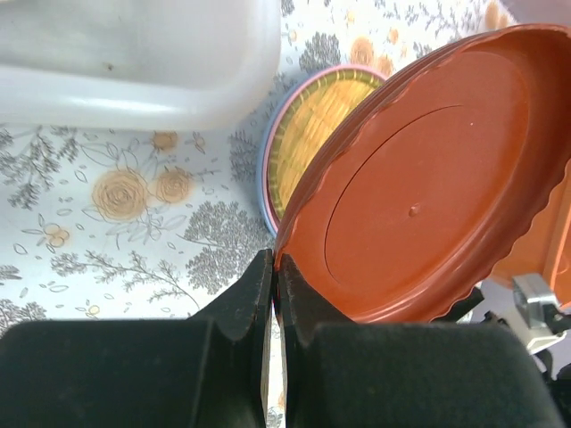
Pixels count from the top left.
1. Checking: how far is pixel <450, 270> from pixel <59, 110>?
(1) 2 cm
(2) 10 cm
(3) 5 cm
(4) 22 cm
(4) 22 cm
2. Checking: how far is pixel <359, 144> from pixel <205, 283>?
(1) 13 cm
(2) 23 cm
(2) 23 cm
3. Checking: how far is pixel <544, 364> from pixel <153, 69>?
(1) 150 cm
(2) 68 cm
(3) 101 cm
(4) 45 cm
(4) 45 cm
4. Work out which of pixel <359, 144> and pixel <544, 364> is closer to the camera.
(1) pixel <359, 144>
(2) pixel <544, 364>
(1) pixel <359, 144>
5. Need to know how much deeper pixel <153, 69> is than pixel <450, 270>. Report lengths in cm. Round it.
4 cm
6. camera to pixel <230, 321> distance pls
(1) 8 cm
(2) 15 cm
(1) 8 cm
